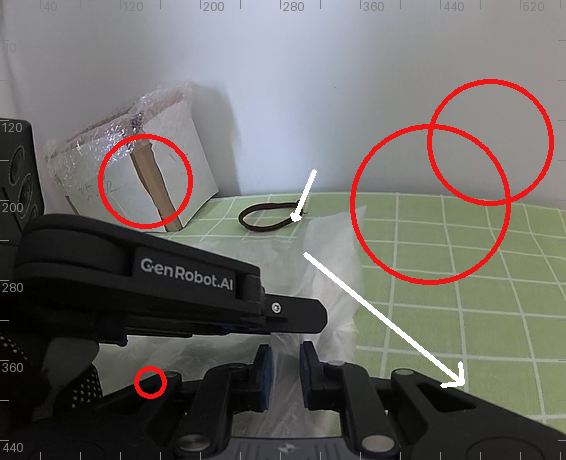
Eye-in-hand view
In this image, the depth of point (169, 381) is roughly 7.6 cm.
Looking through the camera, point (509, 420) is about 4.6 cm away.
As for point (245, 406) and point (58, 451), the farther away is point (245, 406).
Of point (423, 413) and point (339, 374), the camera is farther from point (339, 374).
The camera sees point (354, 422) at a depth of 5.7 cm.
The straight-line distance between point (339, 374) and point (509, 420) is 5.5 cm.
